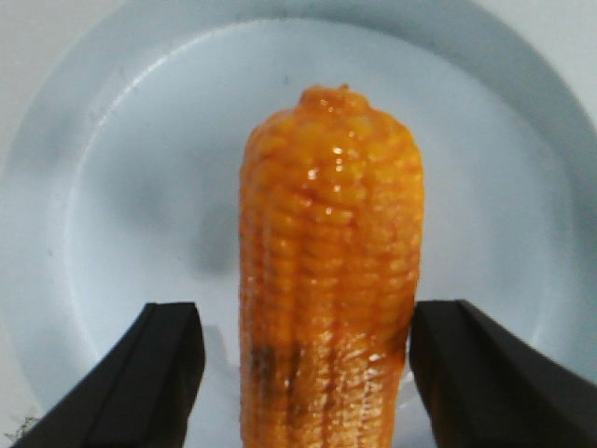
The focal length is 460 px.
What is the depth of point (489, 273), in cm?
13.7
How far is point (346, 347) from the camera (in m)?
0.099
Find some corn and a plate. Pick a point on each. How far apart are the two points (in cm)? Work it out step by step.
Corn: pixel (330, 261), depth ≈ 9.3 cm
Plate: pixel (140, 187), depth ≈ 14.7 cm
Difference across the image ≈ 5.9 cm
Depth difference = 14.7 - 9.3 = 5.4 cm
Distance = √(difference across the image² + depth difference²) = √(5.9² + 5.4²) = 8.0 cm
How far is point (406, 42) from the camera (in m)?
0.130
